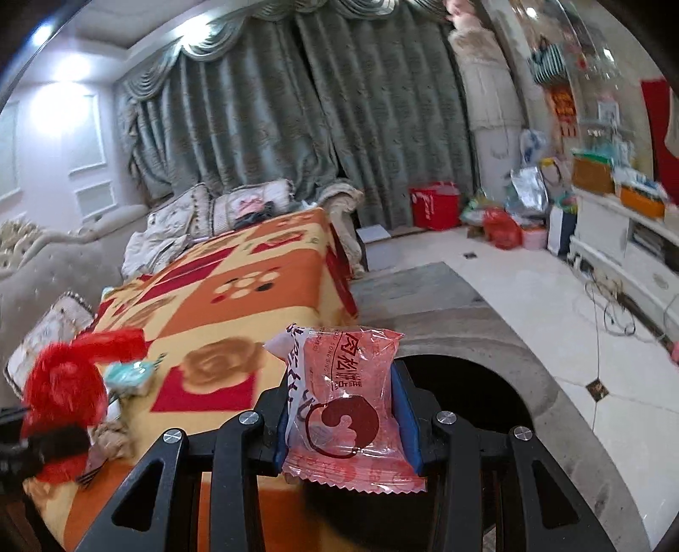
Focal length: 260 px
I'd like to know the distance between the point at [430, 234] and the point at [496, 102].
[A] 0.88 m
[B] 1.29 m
B
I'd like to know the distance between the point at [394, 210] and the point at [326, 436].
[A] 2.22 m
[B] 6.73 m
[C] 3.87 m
A
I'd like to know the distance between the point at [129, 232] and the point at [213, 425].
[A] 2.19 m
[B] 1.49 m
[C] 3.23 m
A
